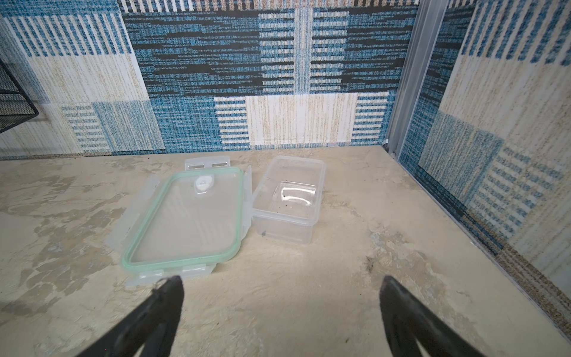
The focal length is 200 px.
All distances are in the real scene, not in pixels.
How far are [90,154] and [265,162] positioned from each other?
1.502 ft

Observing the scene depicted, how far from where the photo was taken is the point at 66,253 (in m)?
0.256

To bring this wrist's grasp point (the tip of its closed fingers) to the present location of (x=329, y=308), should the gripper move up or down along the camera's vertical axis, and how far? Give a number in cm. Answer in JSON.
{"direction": "down", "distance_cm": 7.1}

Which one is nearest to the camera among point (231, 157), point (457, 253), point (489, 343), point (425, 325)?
point (425, 325)

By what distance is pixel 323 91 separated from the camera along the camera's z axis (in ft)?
1.481

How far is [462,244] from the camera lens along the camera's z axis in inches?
10.06

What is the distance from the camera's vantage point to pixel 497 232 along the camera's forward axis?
28.6 cm

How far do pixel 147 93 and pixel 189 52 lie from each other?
0.433 feet

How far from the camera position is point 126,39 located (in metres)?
0.396

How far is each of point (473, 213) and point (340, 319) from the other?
0.291 metres

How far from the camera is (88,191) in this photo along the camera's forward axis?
1.178ft

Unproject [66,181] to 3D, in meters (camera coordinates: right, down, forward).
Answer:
(-0.415, 0.008, 0.386)

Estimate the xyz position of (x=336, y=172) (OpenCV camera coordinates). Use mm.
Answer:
(106, -8, 390)

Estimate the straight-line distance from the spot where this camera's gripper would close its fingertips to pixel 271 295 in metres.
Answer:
0.133

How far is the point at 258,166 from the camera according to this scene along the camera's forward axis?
412 millimetres

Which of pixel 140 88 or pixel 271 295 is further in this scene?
pixel 140 88

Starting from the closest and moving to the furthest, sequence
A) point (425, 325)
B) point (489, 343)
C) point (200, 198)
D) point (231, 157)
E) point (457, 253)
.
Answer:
point (425, 325)
point (489, 343)
point (457, 253)
point (200, 198)
point (231, 157)

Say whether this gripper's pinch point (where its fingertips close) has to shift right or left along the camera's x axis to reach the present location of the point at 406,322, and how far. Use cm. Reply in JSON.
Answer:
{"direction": "right", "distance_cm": 4.7}

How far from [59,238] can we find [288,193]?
0.328 meters

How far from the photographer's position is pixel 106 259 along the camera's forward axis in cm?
24.7

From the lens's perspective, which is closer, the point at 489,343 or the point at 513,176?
the point at 489,343

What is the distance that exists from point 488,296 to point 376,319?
126mm

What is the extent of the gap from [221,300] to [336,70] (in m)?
0.439

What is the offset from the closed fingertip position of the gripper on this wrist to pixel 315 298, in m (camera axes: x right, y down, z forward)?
(0.034, 0.066, 0.113)

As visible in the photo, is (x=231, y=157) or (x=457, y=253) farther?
(x=231, y=157)

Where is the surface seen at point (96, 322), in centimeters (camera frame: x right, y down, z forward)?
(-17.8, 13.0, 19.3)

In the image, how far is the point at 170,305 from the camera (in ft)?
0.282
